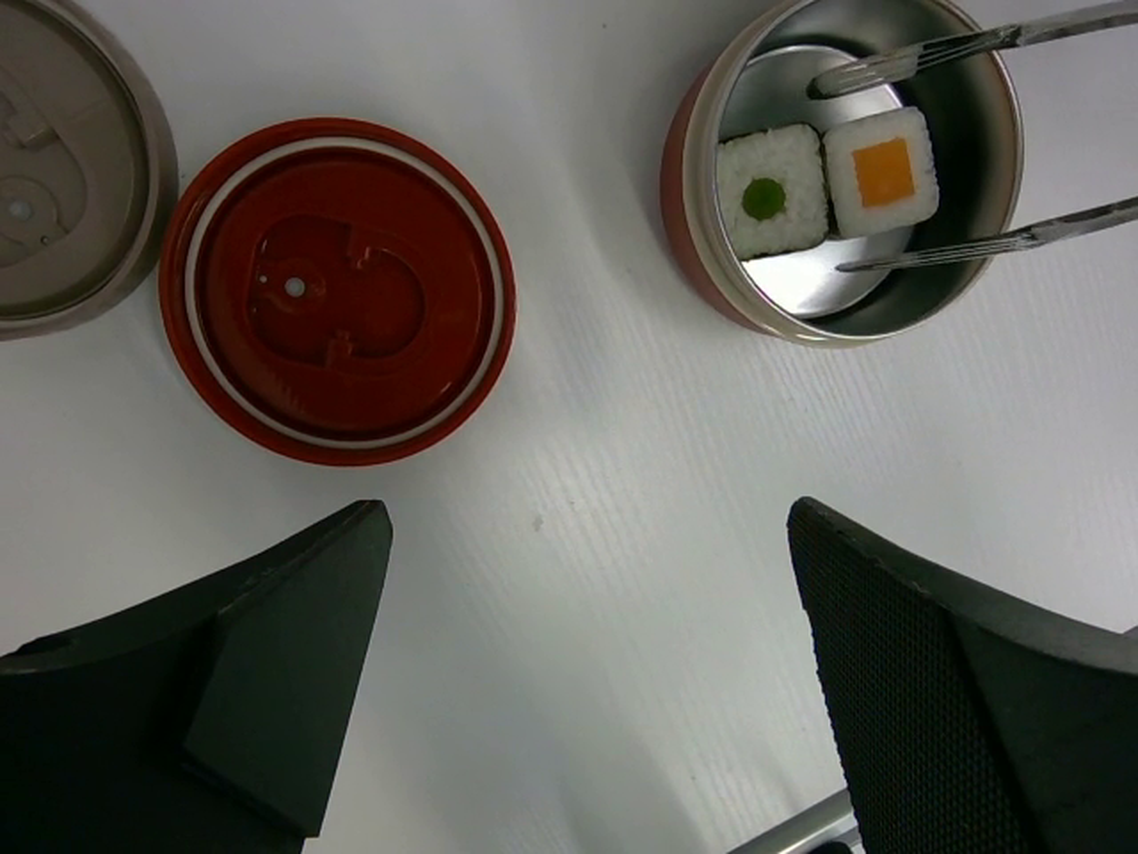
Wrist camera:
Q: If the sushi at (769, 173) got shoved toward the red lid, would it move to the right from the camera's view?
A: No
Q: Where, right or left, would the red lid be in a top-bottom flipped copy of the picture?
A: Left
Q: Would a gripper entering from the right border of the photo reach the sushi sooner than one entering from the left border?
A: Yes
